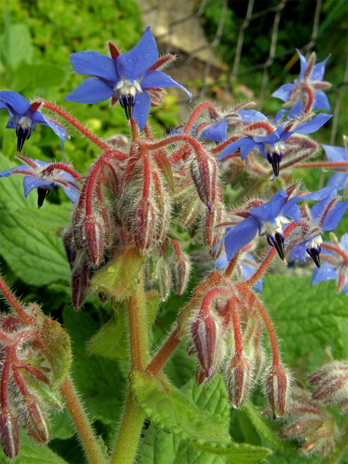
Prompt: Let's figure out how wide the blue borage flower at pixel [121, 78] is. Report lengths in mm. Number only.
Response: 24

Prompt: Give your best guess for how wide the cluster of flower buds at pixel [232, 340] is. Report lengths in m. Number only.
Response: 0.021

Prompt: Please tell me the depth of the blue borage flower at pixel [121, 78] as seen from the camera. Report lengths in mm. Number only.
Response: 147

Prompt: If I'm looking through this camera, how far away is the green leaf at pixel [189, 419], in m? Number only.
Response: 0.152

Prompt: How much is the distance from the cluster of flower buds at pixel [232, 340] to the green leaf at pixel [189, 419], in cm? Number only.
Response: 2.0

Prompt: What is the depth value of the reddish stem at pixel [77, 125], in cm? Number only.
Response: 15.6

